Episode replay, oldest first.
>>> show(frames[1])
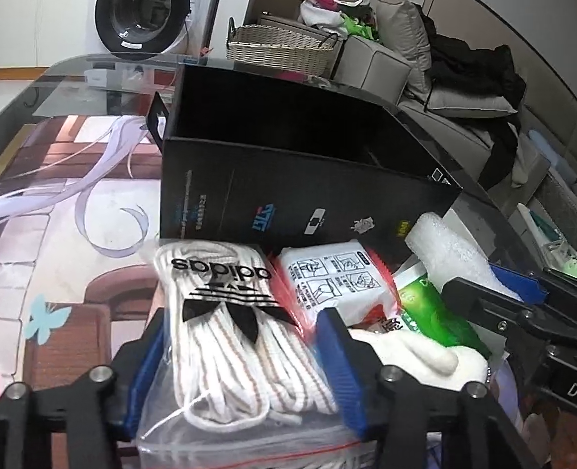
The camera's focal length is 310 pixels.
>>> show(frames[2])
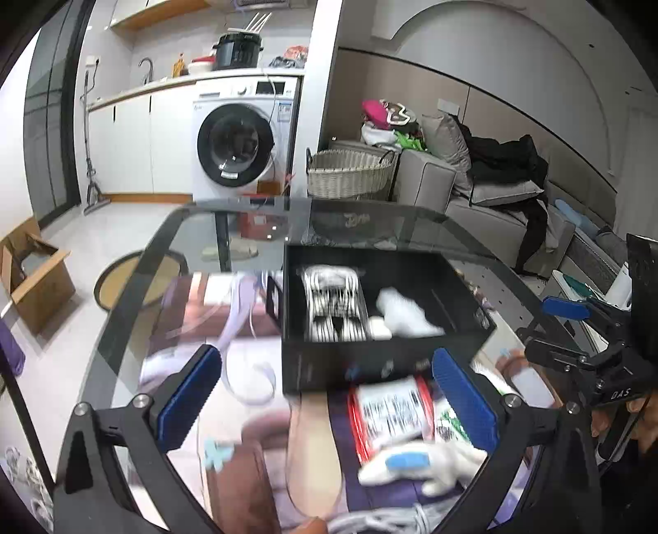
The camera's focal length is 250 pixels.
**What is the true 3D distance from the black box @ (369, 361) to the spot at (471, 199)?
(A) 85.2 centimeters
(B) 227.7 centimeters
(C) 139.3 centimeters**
C

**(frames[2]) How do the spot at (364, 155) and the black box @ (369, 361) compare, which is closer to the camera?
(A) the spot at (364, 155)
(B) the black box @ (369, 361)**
B

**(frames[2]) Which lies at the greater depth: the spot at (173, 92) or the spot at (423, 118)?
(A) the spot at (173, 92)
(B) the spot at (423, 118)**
B

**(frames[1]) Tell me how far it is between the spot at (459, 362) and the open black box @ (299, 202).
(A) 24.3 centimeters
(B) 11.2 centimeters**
B

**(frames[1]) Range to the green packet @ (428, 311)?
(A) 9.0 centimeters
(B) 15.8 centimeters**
B

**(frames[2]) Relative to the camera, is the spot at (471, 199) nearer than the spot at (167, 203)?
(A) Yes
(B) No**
A

